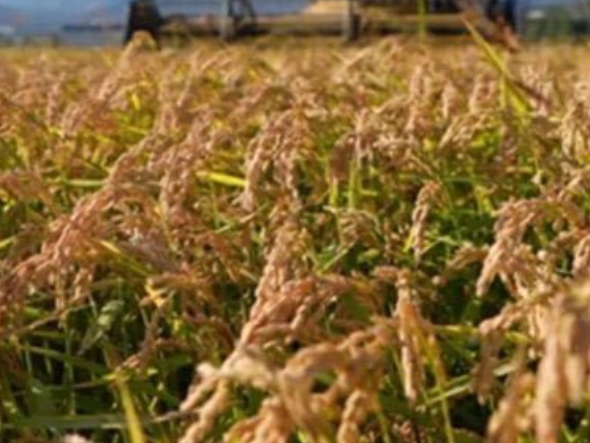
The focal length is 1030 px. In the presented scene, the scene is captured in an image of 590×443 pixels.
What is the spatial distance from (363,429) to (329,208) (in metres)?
0.50

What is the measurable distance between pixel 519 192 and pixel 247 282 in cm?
96

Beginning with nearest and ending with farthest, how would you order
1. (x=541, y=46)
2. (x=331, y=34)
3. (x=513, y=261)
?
1. (x=513, y=261)
2. (x=541, y=46)
3. (x=331, y=34)

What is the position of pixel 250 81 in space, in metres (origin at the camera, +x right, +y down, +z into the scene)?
(-0.15, -0.47, 3.44)

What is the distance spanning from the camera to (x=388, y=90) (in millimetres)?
3439

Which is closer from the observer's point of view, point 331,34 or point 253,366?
point 253,366

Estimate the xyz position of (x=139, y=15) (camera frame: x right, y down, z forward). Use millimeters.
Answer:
(-2383, -3173, 15450)

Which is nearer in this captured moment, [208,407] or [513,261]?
[208,407]

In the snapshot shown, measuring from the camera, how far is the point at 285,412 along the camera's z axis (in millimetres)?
936

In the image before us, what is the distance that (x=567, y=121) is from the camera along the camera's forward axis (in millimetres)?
2157

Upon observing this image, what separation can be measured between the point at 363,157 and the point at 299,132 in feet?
1.38

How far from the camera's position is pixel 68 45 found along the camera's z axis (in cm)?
1182

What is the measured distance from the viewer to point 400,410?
1383 millimetres

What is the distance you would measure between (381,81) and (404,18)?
9.84 metres

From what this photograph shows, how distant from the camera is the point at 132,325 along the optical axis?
1.88 metres

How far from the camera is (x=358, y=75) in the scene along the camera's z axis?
3395mm

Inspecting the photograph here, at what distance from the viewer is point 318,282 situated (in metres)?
1.22

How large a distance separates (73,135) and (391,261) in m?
0.81

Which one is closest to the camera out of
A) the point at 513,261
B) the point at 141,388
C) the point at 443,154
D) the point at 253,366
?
the point at 253,366

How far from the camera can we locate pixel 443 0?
15.9 metres

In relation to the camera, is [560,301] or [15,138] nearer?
[560,301]

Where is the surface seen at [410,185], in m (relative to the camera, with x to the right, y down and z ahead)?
(0.26, -0.08, 2.38)

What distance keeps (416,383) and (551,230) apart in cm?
102
